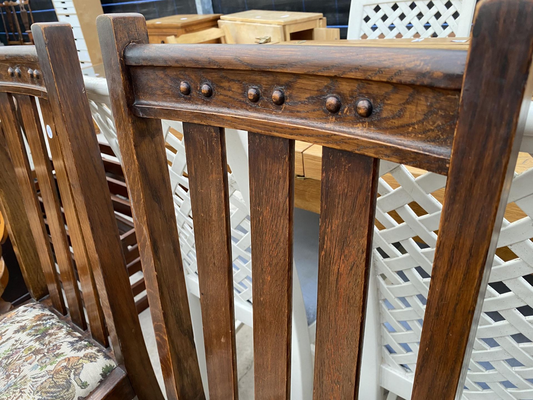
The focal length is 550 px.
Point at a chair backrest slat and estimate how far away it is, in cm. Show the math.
Location: (76, 233)
Edge pixels: (42, 99), (104, 346)
Size in pixels = √((104 - 42)² + (346 - 99)²) = 255 px
True size ≈ 41.7 cm
Depth = focal length · true size / size in pixels = 550 · 41.7 / 255 = 89.9 cm
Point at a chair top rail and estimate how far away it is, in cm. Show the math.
Location: (309, 95)
Edge pixels: (131, 74), (456, 111)
Size in pixels = √((456 - 131)² + (111 - 74)²) = 327 px
True size ≈ 35.1 cm
Depth = focal length · true size / size in pixels = 550 · 35.1 / 327 = 59.0 cm
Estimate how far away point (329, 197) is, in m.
0.613
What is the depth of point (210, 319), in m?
0.740
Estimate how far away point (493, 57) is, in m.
0.532
